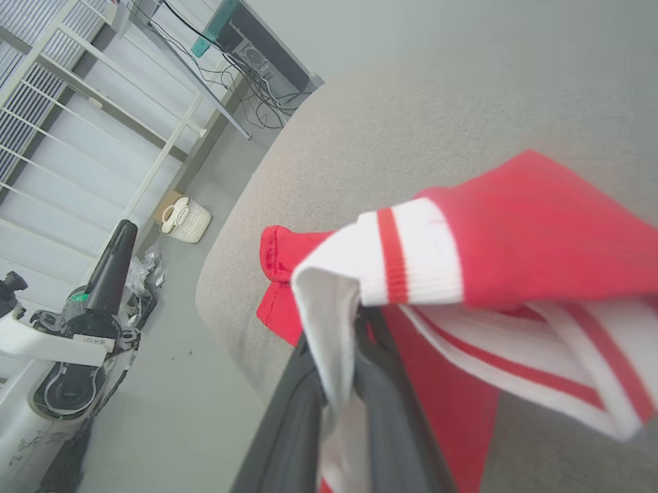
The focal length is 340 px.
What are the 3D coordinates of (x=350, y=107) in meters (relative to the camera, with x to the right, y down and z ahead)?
(0.031, -0.196, 0.473)

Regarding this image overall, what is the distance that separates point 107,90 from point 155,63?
26.1 centimetres

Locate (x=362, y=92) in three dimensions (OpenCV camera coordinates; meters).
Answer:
(0.048, -0.220, 0.478)

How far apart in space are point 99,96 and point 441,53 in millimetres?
1793

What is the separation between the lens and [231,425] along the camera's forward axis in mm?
818

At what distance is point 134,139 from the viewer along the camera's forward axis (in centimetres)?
174.5

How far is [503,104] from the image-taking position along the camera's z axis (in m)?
0.273

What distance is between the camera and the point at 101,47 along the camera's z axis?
5.104ft

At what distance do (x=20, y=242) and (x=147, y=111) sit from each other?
0.861 meters

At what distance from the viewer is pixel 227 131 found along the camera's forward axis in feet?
6.073

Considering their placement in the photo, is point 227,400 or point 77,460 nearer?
point 227,400

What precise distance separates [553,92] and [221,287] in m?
0.441

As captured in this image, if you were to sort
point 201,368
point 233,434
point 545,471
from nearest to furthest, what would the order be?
point 545,471
point 233,434
point 201,368

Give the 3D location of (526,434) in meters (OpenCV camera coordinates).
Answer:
(0.098, 0.094, 0.163)

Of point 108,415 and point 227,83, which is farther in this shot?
point 227,83

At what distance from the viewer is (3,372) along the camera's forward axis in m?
1.584

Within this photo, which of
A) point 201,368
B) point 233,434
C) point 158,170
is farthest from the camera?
point 158,170

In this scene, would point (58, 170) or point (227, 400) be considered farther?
point (58, 170)

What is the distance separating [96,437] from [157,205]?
108.1cm

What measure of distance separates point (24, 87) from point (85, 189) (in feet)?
1.585

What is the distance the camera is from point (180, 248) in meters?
1.527

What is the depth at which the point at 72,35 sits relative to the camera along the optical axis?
144.0 cm

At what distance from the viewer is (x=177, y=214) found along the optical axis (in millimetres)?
1402
